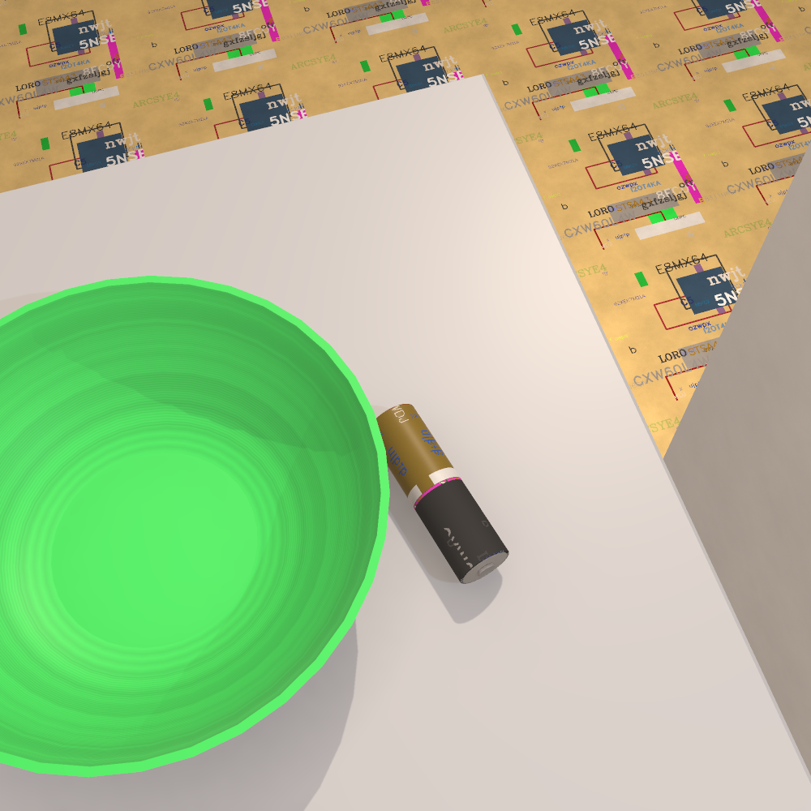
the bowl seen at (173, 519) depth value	16.0 inches.
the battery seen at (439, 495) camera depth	15.4 inches.
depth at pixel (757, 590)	37.5 inches.
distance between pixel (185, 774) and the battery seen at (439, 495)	5.2 inches.
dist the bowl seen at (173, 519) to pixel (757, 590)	27.1 inches.
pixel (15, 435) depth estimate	16.0 inches.
